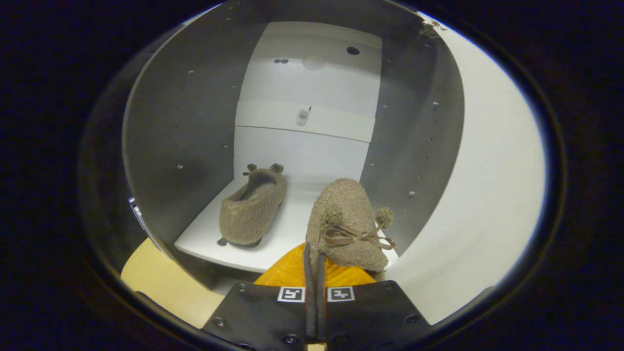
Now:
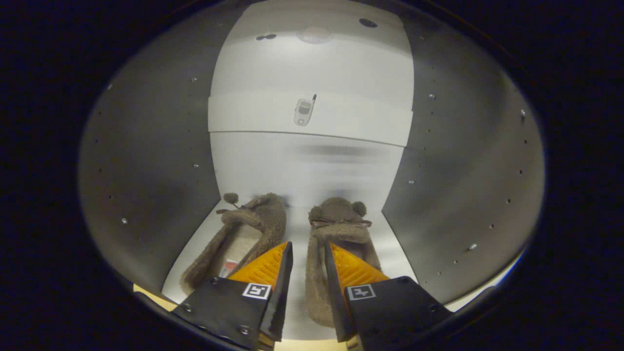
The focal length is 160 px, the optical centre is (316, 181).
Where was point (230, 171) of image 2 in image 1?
[246, 155]
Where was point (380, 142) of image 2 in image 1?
[351, 138]
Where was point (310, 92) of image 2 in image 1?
[307, 104]
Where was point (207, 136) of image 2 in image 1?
[233, 129]
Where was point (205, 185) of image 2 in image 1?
[227, 163]
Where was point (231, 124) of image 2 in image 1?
[252, 121]
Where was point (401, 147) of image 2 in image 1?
[367, 143]
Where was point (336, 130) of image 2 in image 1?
[322, 130]
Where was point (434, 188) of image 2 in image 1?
[385, 163]
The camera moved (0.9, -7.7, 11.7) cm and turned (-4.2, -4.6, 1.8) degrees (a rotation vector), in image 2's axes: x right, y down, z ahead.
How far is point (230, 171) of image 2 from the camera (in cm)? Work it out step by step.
Same point in image 1: (246, 155)
Lens distortion: too large to triangulate
Estimated depth ≈ 26.4 cm
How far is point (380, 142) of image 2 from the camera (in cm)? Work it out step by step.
Same point in image 1: (351, 138)
Lens distortion: too large to triangulate
Estimated depth ≈ 23.9 cm
